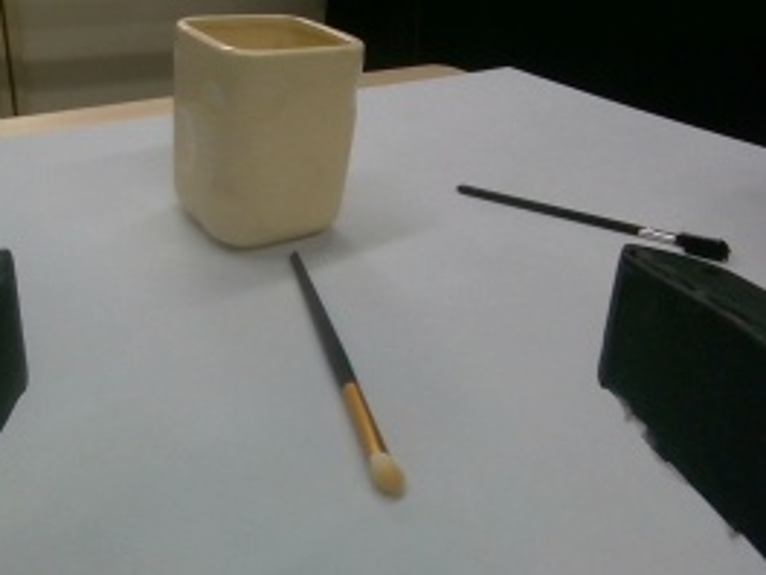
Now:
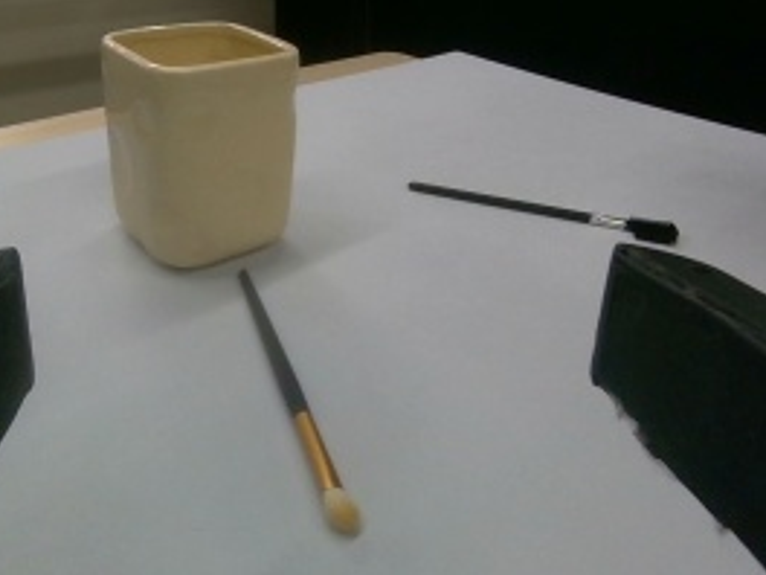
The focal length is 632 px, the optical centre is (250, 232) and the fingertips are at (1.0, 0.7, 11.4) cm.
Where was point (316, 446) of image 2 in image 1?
[363, 415]
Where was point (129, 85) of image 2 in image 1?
[199, 67]
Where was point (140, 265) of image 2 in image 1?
[196, 243]
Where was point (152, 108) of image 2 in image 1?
[221, 89]
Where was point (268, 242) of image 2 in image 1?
[319, 229]
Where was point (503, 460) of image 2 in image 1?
[544, 443]
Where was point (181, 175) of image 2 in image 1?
[244, 155]
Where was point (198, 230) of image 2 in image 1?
[255, 212]
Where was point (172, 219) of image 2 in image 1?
[231, 198]
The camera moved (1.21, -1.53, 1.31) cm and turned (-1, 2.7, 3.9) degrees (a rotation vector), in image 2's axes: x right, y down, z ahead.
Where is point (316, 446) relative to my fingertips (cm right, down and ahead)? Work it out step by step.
Match in image 1: (363, 415)
Lens distortion: small
Corrected for the turn = (363, 415) rotated by (1, -2.7, -3.9) degrees = (344, 395)
Shift in y = 395 - 446 = -51 px
Pixels from centre = 395 - 232 = 163 px
Depth = (focal length * move down - pixels from centre * move ahead) / shift = (632 * (-1.53) - 163 * 1.31) / (-51) = (-966.96 - 213.53) / (-51) = -1180.49 / (-51) = 23.1 cm
Right of the camera = (x - centre x) * depth / focal length = (316 - 250) * 23.1 / 632 = 2.4 cm
Down from the camera = (y - centre y) * depth / focal length = (446 - 232) * 23.1 / 632 = 7.8 cm
Offset = (right, down, depth) - fingertips = (2.4, 7.8, 23.1) - (1.0, 0.7, 11.4) = (1.4, 7.1, 11.7) cm
If I closed now, would that point be between the fingertips? no
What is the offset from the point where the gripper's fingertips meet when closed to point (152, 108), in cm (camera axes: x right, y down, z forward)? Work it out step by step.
Match in image 1: (221, 89)
Lens distortion: small
Corrected for the turn = (221, 89) rotated by (1, -2.7, -3.9) degrees = (181, 80)
Shift in x = 181 - 152 = 29 px
Pixels from centre = 181 - 250 = -69 px
Depth = (focal length * move right - pixels from centre * move ahead) / shift = (632 * 1.21 - (-69) * 1.31) / 29 = (764.72 - (-90.39)) / 29 = 855.11 / 29 = 29.5 cm
Right of the camera = (x - centre x) * depth / focal length = (152 - 250) * 29.5 / 632 = -4.6 cm
Down from the camera = (y - centre y) * depth / focal length = (108 - 232) * 29.5 / 632 = -5.8 cm
Offset = (right, down, depth) - fingertips = (-4.6, -5.8, 29.5) - (1.0, 0.7, 11.4) = (-5.6, -6.5, 18.1) cm
If I closed now, would that point be between the fingertips? no
